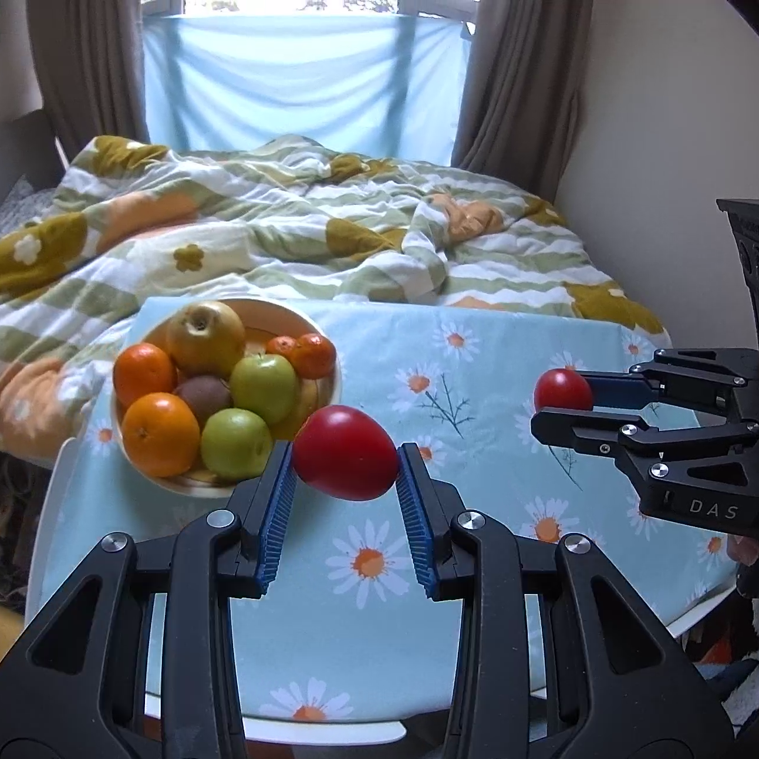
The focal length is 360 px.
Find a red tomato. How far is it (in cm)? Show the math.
Pixel: (344, 454)
Edge pixels: (326, 493), (368, 416)
Span in the image = sqrt((368 - 326)**2 + (493 - 416)**2) = 88 px
Actual span ~ 2.7 cm
Distance from the camera = focal length * actual span / span in the image = 360 * 2.7 / 88 = 11.0 cm
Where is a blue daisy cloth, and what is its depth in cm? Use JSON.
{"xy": [344, 640], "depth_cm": 19.3}
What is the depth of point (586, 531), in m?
0.24
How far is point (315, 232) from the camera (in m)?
0.73
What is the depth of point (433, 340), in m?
0.37
